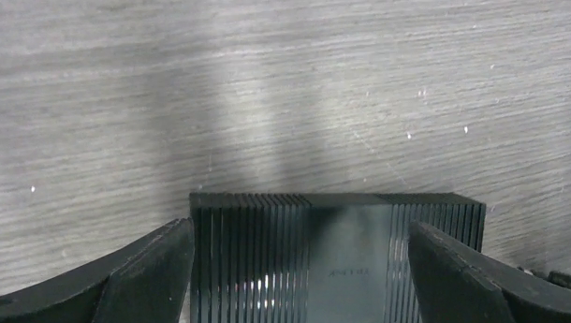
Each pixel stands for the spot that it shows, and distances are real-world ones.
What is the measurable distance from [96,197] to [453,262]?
147 millimetres

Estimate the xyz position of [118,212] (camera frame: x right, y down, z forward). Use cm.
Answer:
(-7.3, 2.3, 18.0)

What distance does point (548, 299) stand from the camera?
71 millimetres

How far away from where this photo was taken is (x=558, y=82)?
224 millimetres

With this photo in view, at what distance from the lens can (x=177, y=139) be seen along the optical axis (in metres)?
0.183

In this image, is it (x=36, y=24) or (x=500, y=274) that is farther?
(x=36, y=24)

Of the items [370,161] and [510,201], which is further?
[510,201]

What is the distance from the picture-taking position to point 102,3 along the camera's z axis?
17.1 centimetres

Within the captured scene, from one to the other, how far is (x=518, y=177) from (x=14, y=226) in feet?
0.829

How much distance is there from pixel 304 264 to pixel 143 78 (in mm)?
106

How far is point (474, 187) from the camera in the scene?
219 millimetres

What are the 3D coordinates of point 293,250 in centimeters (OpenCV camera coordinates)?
(0.4, 3.8, 17.1)

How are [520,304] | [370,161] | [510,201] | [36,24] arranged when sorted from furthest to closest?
[510,201], [370,161], [36,24], [520,304]

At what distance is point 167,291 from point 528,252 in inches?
8.37

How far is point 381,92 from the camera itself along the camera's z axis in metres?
0.201

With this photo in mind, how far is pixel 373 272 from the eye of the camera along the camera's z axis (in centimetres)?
18.1

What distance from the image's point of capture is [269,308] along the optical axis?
17.3 centimetres

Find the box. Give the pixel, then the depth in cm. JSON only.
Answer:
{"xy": [336, 266], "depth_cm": 17.7}
